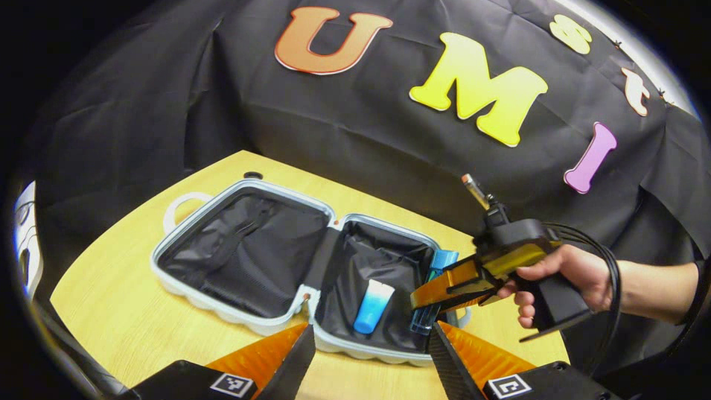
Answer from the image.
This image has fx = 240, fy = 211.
- pixel x=190, y=254 depth (cm): 25.7
- pixel x=340, y=81 ↔ pixel x=478, y=330 distance (cm): 74.5
- distance camera to pixel x=339, y=69 (cm): 55.5
